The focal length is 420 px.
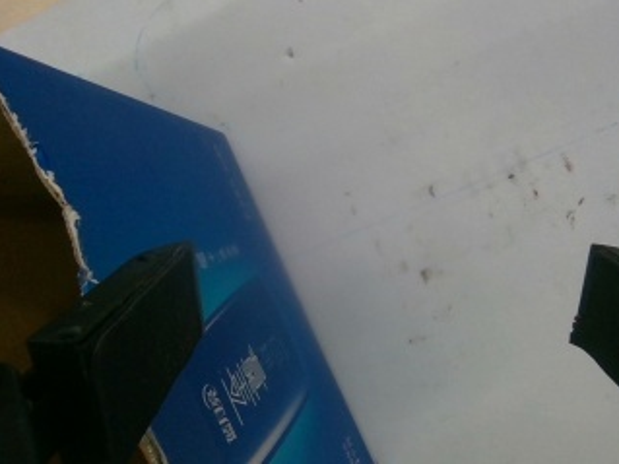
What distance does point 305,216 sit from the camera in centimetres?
26.5

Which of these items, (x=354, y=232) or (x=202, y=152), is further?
(x=354, y=232)

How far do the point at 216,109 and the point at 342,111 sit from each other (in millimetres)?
80

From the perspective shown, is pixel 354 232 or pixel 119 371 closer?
pixel 119 371

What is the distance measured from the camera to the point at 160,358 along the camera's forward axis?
81 mm

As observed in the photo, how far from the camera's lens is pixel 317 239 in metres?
0.27

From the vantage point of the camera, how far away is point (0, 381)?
5.9 cm

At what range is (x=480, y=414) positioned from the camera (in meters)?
0.26

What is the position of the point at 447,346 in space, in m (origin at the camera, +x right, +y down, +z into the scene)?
(0.086, 0.071, 0.255)

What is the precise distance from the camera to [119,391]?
6.8 centimetres

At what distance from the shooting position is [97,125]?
0.15m

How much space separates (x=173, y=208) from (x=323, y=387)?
0.14 meters

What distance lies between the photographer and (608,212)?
227mm

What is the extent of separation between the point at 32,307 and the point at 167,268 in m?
0.17

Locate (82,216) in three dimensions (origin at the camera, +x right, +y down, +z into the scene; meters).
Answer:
(-0.062, -0.004, 0.121)

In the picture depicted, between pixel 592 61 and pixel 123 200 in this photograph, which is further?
pixel 592 61

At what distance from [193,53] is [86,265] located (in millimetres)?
197
